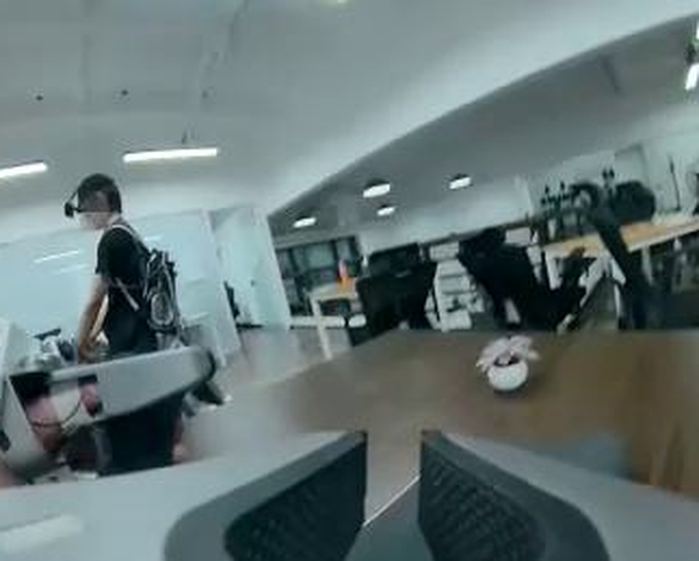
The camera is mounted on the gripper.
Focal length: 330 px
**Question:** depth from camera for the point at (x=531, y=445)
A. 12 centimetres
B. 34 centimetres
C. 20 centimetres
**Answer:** B

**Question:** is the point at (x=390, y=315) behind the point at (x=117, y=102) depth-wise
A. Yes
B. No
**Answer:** B

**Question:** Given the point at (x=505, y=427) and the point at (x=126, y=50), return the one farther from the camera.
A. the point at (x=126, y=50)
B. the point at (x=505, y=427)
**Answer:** A

